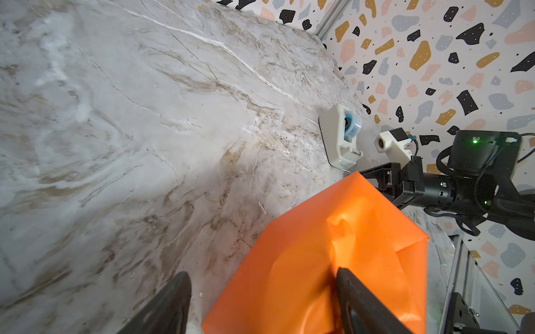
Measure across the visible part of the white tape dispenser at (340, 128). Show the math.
True span: about 12.1 cm
Opposite edges: (339, 104), (342, 170)
Span in the image = sqrt((342 - 339)^2 + (170 - 104)^2) = 66 px
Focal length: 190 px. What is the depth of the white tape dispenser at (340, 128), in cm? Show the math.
Distance = focal length * true span / span in the image = 190 * 12.1 / 66 = 34.8 cm
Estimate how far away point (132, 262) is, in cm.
15.7
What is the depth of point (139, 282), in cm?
15.4
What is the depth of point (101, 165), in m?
0.173
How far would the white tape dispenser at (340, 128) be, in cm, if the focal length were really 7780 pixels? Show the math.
Distance = focal length * true span / span in the image = 7780 * 12.1 / 66 = 1426.3 cm
